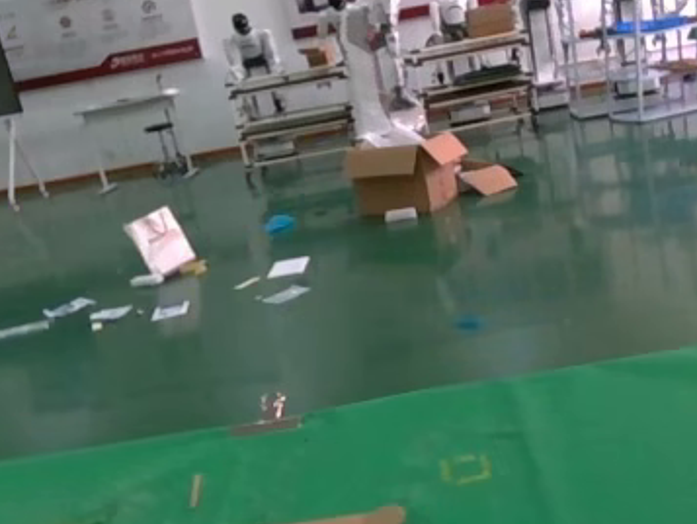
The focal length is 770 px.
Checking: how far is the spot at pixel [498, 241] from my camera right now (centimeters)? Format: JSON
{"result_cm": 372.3}

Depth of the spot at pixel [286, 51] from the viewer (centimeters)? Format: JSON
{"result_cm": 690.8}

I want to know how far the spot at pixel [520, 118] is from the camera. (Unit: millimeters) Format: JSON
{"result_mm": 6587}

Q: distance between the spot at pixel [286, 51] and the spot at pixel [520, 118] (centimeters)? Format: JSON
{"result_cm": 216.3}

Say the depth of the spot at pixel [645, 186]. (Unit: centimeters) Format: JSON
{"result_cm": 417.6}

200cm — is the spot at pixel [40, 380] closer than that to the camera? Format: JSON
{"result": false}

